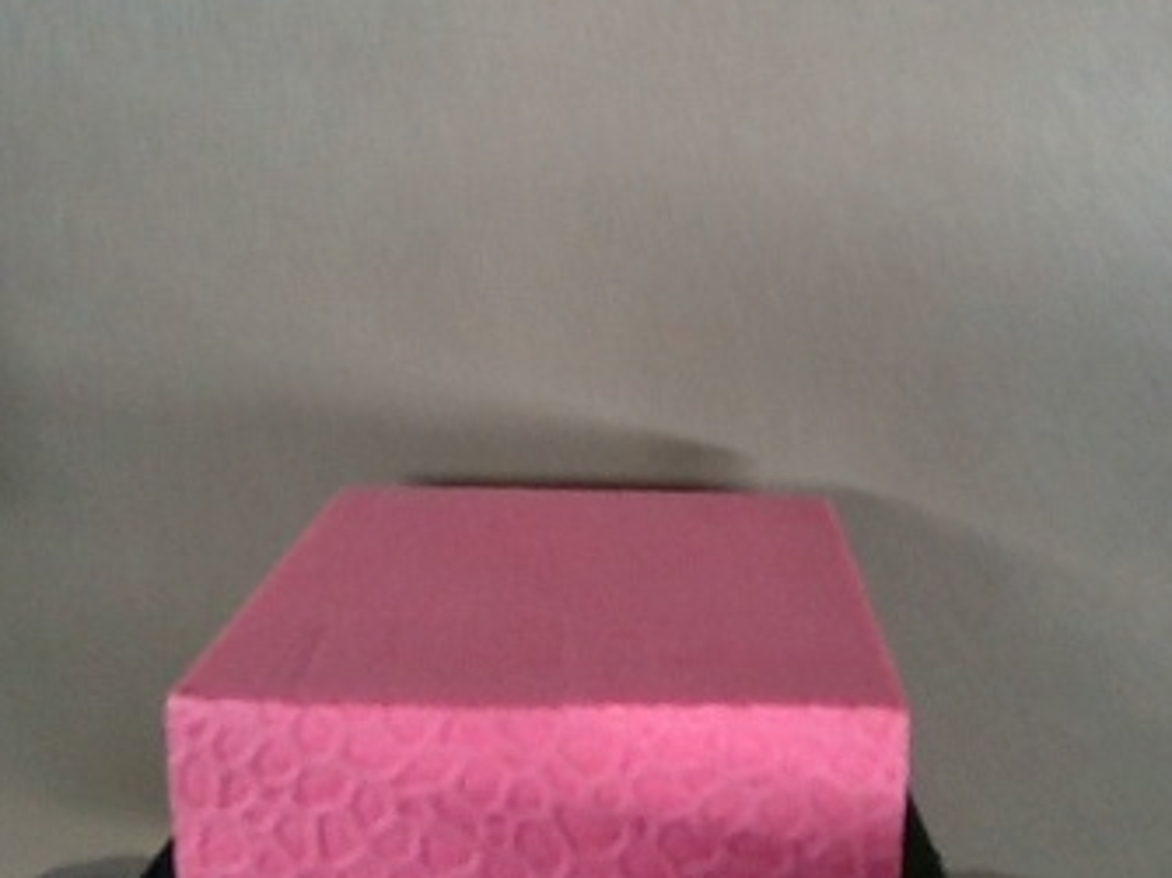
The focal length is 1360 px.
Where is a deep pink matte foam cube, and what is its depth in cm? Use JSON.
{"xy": [544, 760], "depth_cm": 10.8}
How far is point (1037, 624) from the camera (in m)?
0.187
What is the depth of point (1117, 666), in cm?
18.9
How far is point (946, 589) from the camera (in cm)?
18.6
